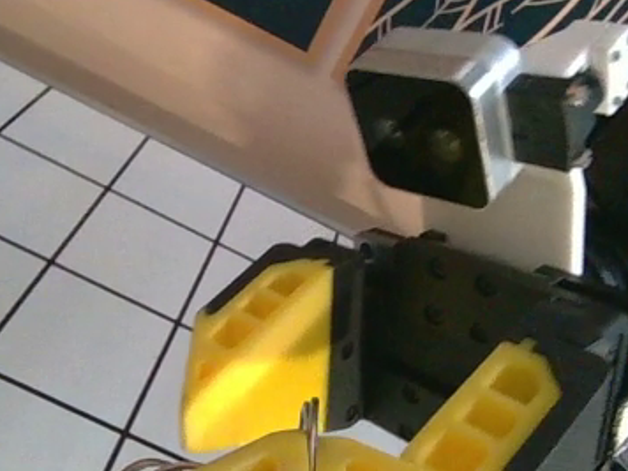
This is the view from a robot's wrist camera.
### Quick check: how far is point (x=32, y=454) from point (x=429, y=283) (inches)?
11.2 in

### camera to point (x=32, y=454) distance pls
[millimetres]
391 mm

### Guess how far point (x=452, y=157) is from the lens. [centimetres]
18.0 cm

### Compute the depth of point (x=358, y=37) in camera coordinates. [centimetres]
65.3 cm

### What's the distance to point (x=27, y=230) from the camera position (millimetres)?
503 mm

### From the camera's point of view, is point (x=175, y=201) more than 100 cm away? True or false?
False

